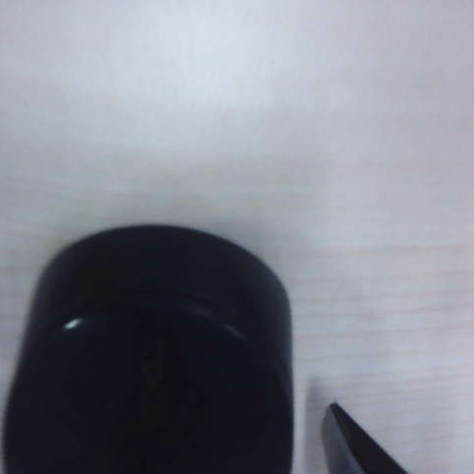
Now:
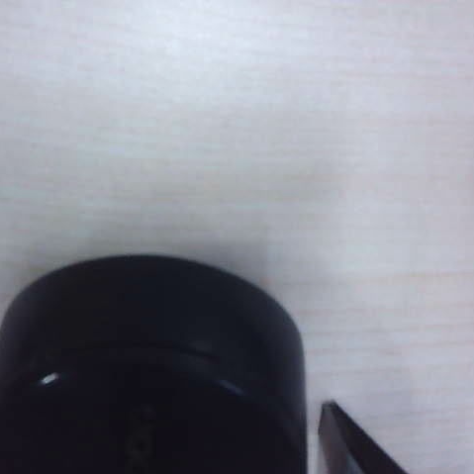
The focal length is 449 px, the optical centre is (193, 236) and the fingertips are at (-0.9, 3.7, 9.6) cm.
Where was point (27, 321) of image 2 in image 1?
[60, 278]
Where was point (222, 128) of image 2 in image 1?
[221, 123]
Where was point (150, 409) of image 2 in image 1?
[162, 344]
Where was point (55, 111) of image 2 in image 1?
[82, 110]
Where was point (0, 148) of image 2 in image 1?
[36, 142]
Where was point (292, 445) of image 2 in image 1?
[280, 384]
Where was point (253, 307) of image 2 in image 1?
[248, 269]
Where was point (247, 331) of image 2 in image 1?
[243, 286]
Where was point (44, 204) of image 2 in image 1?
[72, 187]
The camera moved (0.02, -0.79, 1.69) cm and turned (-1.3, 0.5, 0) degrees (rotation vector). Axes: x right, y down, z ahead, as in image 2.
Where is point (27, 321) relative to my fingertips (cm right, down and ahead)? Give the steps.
Match in image 1: (60, 278)
Lens distortion: small
Without the rotation = (60, 278) rotated by (1.3, -0.5, 0) degrees = (56, 268)
Disparity in y = 268 - 321 = -53 px
Pixels from centre = 268 - 236 = 32 px
Depth = (focal length * move down - pixels from centre * move ahead) / disparity = (449 * (-0.79) - 32 * 1.69) / (-53) = (-354.71 - 54.08) / (-53) = -408.79 / (-53) = 7.7 cm
Right of the camera = (x - centre x) * depth / focal length = (27 - 193) * 7.7 / 449 = -2.8 cm
Down from the camera = (y - centre y) * depth / focal length = (321 - 236) * 7.7 / 449 = 1.5 cm
From the fingertips = (right, down, depth) - fingertips = (-2.8, 1.5, 7.7) - (-0.9, 3.7, 9.6) = (-1.9, -2.2, -1.9) cm
Is that point where the fingertips would close? no
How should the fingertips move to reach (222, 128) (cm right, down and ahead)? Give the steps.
Match in image 1: (221, 123)
Lens distortion: small
Without the rotation = (221, 123) rotated by (1.3, -0.5, 0) degrees = (217, 112)
Disparity in y = 112 - 128 = -16 px
Pixels from centre = 112 - 236 = -124 px
Depth = (focal length * move down - pixels from centre * move ahead) / disparity = (449 * (-0.79) - (-124) * 1.69) / (-16) = (-354.71 - (-209.56)) / (-16) = -145.15 / (-16) = 9.1 cm
Right of the camera = (x - centre x) * depth / focal length = (222 - 193) * 9.1 / 449 = 0.6 cm
Down from the camera = (y - centre y) * depth / focal length = (128 - 236) * 9.1 / 449 = -2.2 cm
From the fingertips = (right, down, depth) - fingertips = (0.6, -2.2, 9.1) - (-0.9, 3.7, 9.6) = (1.5, -5.9, -0.5) cm
Is that point where the fingertips would close? no
